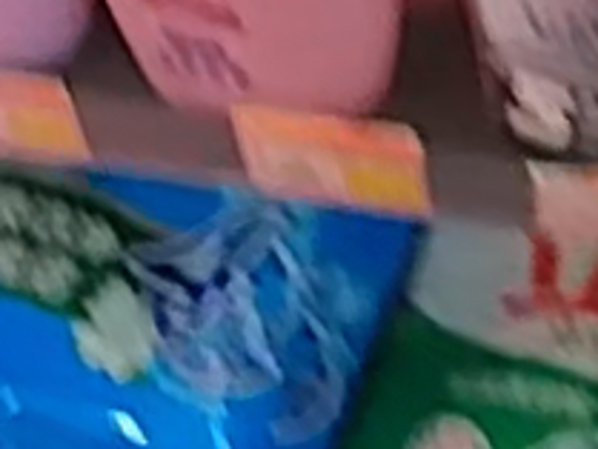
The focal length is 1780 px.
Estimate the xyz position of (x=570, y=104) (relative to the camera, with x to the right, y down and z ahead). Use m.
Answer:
(0.096, -0.043, 0.628)

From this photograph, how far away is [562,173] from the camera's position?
64.9 cm

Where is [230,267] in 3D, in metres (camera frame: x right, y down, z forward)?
(-0.033, 0.021, 0.884)

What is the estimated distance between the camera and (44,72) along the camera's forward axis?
711mm

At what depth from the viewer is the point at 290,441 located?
896mm

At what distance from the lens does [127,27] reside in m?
0.686

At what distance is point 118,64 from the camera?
0.713 meters

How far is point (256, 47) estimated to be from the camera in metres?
0.656

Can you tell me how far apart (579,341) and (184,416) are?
0.209m

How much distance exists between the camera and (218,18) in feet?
2.126

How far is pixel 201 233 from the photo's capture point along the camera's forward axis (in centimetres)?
91.2

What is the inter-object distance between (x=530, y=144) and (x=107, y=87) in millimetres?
174

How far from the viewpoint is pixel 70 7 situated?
69.5cm

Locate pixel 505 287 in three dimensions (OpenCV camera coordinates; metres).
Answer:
(0.112, 0.034, 0.969)

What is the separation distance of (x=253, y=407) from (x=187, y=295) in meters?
0.065
